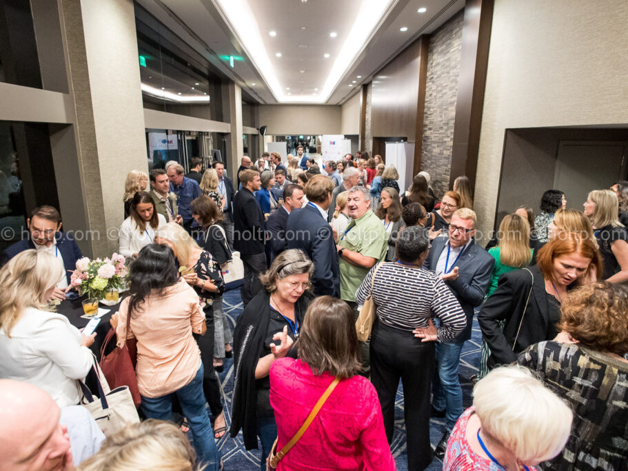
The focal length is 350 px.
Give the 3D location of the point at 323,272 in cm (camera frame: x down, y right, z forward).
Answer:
(30, 8, 284)

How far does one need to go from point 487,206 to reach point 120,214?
5.00m

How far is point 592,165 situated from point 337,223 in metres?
3.64

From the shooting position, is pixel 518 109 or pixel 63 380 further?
pixel 518 109

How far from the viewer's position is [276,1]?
236 inches

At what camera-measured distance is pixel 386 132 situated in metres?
10.3

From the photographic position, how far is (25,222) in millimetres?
3827

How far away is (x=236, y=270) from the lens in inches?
151

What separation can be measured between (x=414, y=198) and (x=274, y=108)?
60.7ft

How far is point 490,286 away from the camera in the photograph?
2.82m

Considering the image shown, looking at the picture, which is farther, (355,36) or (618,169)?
(355,36)

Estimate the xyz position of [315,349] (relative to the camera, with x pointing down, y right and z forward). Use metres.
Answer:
(0.44, 0.01, 1.37)

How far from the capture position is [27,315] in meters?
1.58

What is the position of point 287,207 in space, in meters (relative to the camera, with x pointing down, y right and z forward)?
(-0.33, -0.31, 4.23)

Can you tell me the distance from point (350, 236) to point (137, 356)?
1.86 metres

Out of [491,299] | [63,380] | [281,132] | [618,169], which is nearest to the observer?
[63,380]

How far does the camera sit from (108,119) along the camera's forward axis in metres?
4.27

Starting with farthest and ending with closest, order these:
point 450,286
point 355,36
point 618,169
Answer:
point 355,36 > point 618,169 > point 450,286

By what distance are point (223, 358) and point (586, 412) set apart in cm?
298

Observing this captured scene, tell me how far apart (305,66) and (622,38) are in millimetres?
9666

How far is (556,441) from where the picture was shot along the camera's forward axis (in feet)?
3.40

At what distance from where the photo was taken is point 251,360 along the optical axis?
1796mm
